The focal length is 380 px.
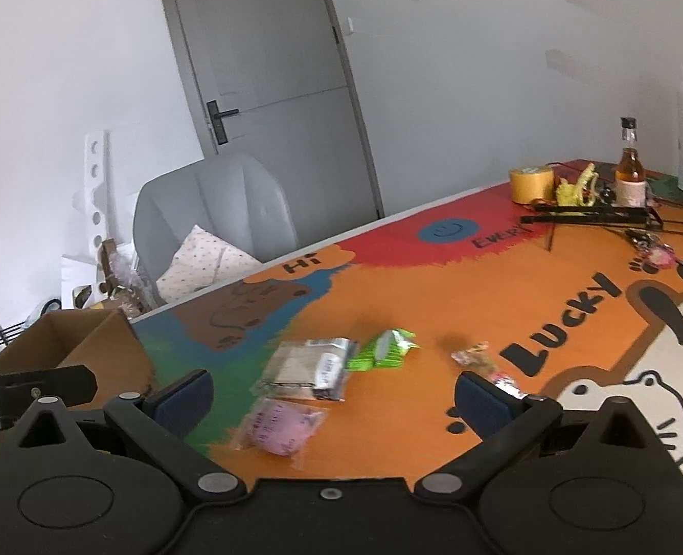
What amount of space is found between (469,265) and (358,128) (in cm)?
181.2

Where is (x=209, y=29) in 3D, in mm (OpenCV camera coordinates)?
(-668, -1280, 1585)

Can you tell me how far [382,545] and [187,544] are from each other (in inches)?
1.07

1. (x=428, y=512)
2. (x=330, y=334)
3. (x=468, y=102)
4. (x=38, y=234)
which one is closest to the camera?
(x=428, y=512)

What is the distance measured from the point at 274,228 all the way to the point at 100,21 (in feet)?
5.213

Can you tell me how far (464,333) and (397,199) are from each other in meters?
1.758

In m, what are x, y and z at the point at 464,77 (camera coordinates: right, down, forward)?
(0.430, -0.692, 1.149)

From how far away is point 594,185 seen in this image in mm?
488

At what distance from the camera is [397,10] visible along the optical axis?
128.8 centimetres

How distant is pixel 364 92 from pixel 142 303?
1571 millimetres

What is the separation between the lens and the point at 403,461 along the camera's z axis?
0.231 m

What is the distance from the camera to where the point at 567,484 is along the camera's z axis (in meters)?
0.050

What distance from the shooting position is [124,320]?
0.313 m

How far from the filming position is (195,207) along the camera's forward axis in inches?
43.43

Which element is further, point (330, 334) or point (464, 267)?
point (464, 267)

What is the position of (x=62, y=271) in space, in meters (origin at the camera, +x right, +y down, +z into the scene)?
(-1.287, -0.030, 1.426)

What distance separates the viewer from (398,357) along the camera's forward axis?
29.3 centimetres

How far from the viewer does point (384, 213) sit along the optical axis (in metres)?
2.256

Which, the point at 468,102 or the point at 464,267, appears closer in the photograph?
the point at 464,267

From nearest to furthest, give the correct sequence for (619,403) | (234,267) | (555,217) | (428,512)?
1. (428,512)
2. (619,403)
3. (555,217)
4. (234,267)

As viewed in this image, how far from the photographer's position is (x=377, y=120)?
188.5 cm

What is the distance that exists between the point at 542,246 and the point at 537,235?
0.130 ft
